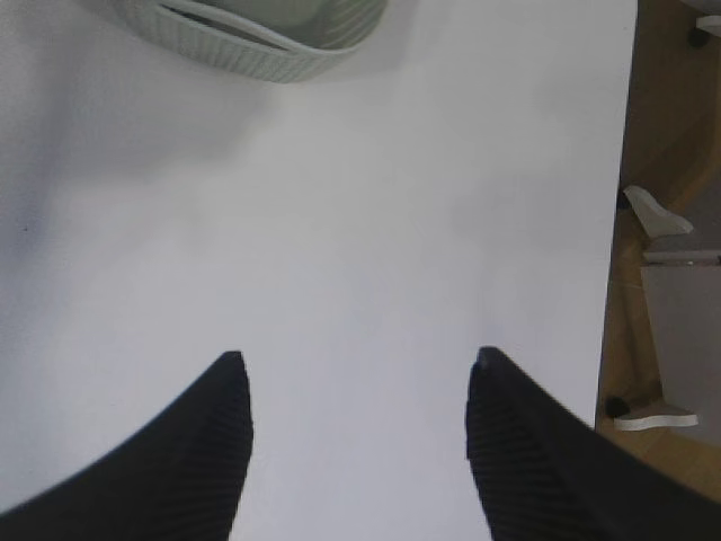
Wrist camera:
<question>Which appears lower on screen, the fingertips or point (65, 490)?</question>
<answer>point (65, 490)</answer>
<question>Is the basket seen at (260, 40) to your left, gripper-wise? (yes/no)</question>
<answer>yes</answer>
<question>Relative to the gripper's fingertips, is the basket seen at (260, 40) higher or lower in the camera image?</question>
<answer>higher</answer>
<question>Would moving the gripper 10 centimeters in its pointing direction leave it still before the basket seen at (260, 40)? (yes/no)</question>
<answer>yes</answer>
